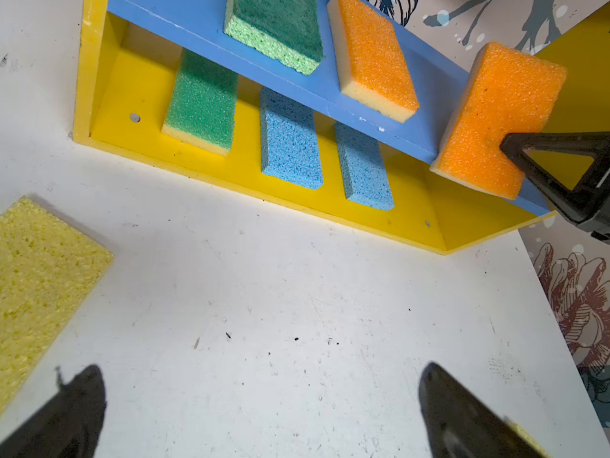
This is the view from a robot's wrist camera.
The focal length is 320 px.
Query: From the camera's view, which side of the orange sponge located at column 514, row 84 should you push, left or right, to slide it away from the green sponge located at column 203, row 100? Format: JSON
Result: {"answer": "left"}
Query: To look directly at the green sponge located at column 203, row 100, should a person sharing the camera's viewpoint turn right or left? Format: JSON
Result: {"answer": "left"}
